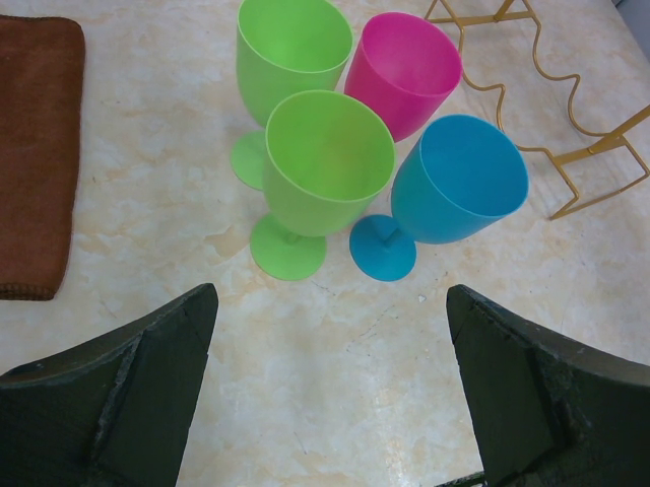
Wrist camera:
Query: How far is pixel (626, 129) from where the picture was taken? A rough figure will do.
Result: Looks like 45 centimeters.
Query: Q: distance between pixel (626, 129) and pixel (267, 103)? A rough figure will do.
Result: I get 42 centimeters.
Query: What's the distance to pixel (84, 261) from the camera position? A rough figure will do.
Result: Its depth is about 33 centimeters.
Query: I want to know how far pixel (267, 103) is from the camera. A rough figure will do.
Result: Estimated at 29 centimeters.
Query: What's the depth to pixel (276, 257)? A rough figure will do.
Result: About 38 centimeters.
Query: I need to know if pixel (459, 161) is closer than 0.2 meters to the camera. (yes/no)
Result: no
